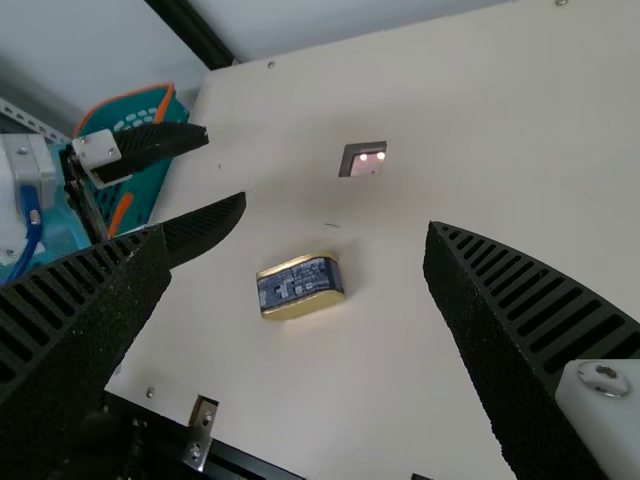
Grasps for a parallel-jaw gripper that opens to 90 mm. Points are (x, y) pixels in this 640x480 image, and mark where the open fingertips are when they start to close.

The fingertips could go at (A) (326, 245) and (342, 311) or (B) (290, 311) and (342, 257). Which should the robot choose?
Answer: A

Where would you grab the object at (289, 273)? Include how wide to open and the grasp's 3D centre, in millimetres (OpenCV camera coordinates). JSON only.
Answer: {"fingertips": [[313, 250], [319, 321]], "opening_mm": 87, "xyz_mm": [-5, 52, 451]}

